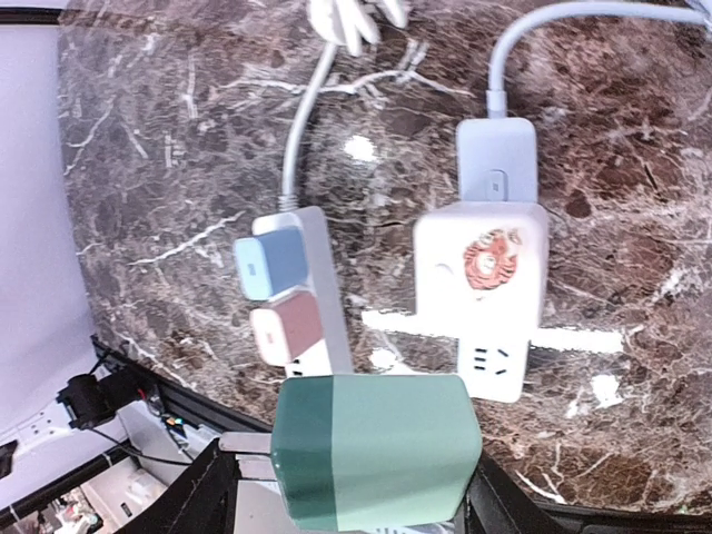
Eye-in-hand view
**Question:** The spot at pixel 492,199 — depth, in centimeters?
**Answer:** approximately 19 cm

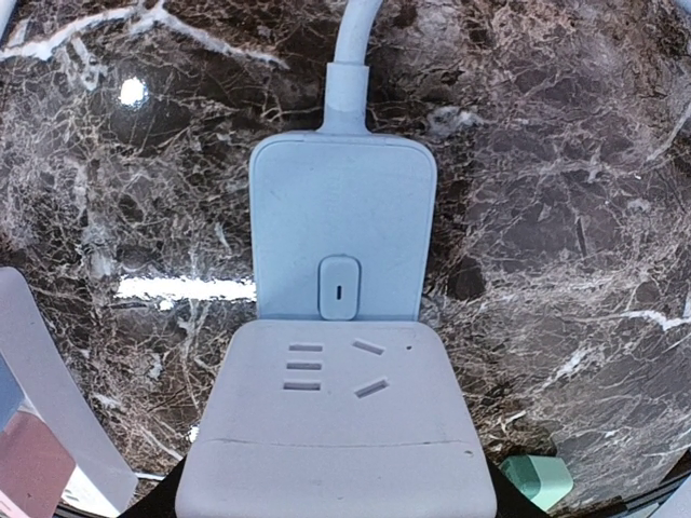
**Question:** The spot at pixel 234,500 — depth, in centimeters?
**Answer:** approximately 5 cm

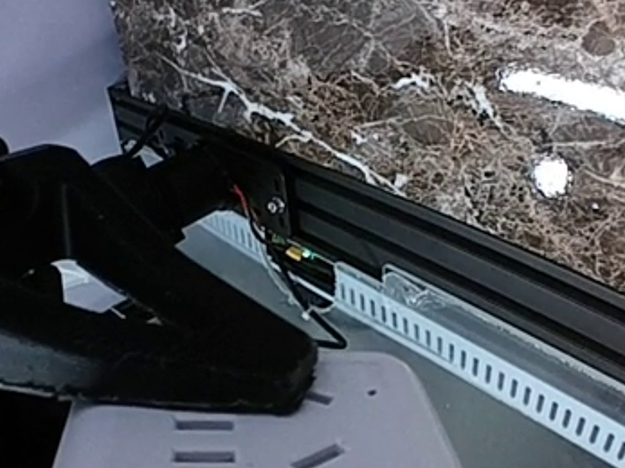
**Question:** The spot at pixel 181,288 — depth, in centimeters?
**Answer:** approximately 10 cm

